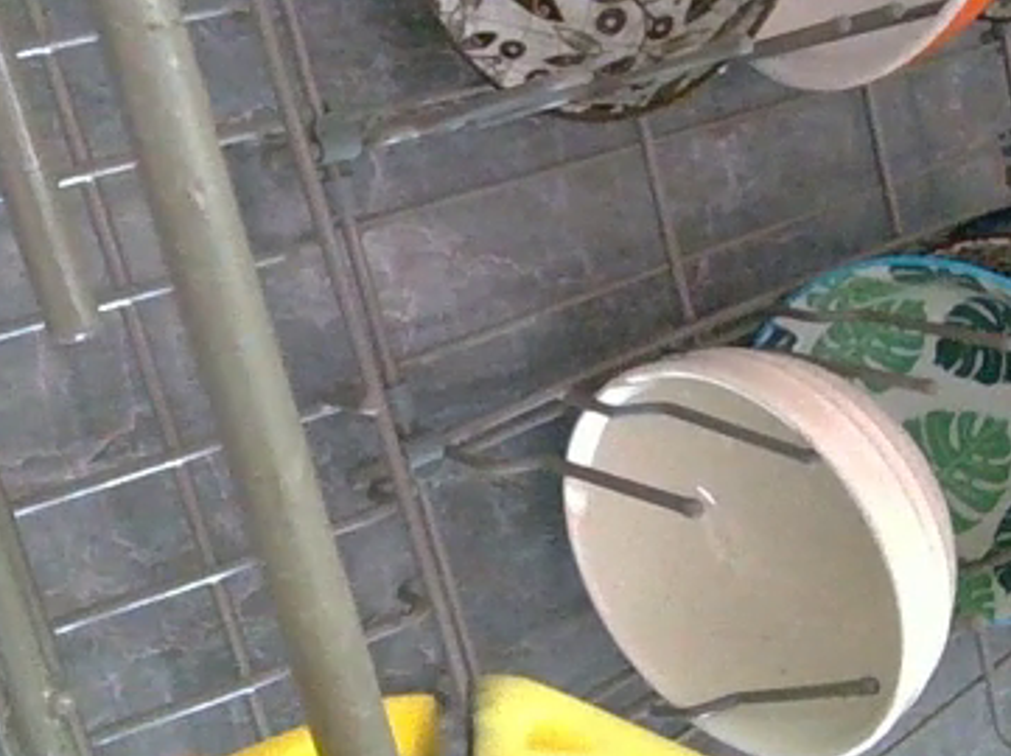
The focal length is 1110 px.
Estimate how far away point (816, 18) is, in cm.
31.2
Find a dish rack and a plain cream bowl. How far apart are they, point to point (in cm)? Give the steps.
Dish rack: pixel (264, 149), depth ≈ 31.7 cm
Plain cream bowl: pixel (810, 572), depth ≈ 29.6 cm
Gap in the image plane ≈ 19.1 cm
Depth gap = 31.7 − 29.6 = 2.1 cm
Distance = √(gap in the image plane² + depth gap²) = √(19.1² + 2.1²) = 19.2 cm
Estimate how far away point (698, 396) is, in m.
0.298
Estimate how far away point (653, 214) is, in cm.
39.3
